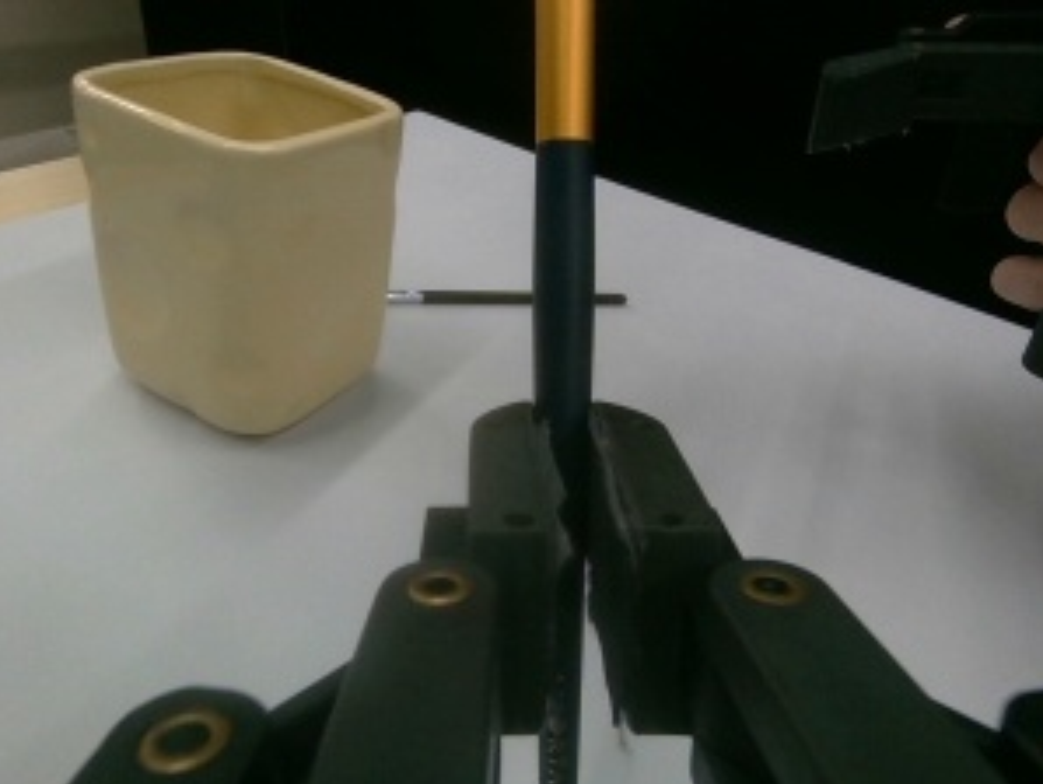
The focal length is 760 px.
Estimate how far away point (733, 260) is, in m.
0.486
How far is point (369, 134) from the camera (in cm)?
23.5
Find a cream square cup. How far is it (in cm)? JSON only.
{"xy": [239, 148], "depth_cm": 20.5}
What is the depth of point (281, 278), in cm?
23.3
